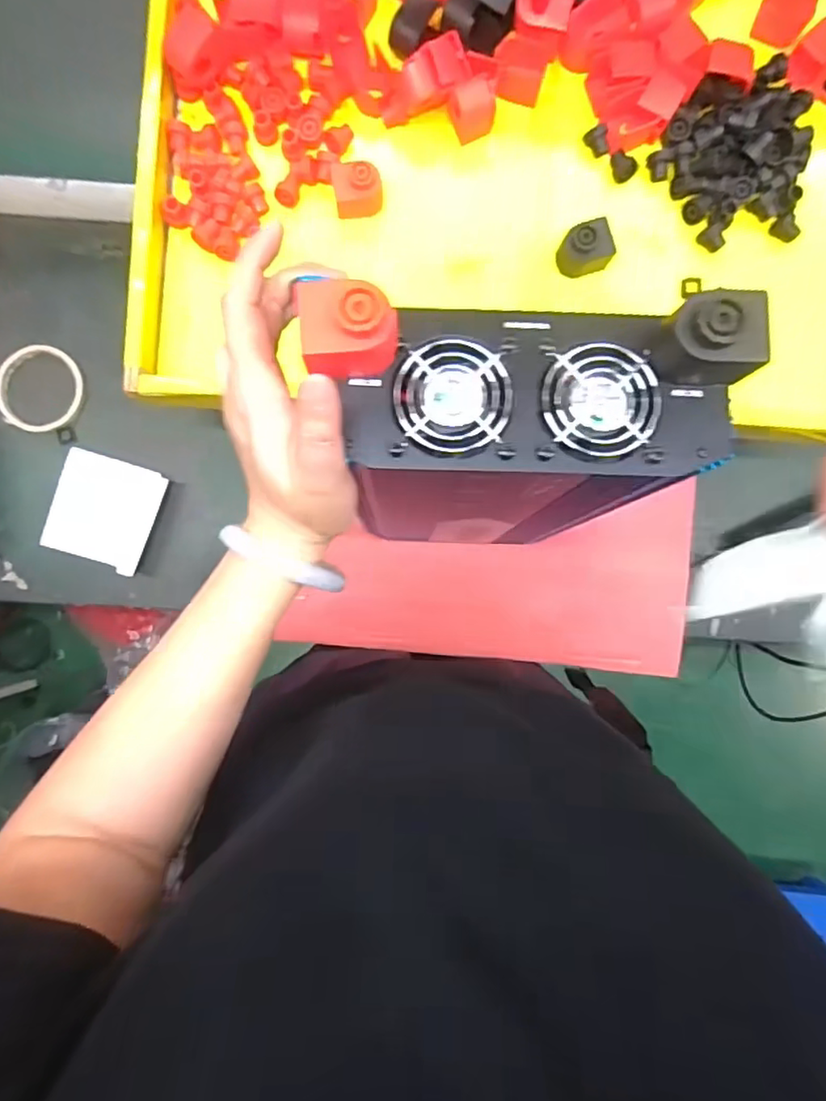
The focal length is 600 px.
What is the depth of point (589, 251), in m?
0.477
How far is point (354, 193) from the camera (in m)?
0.474
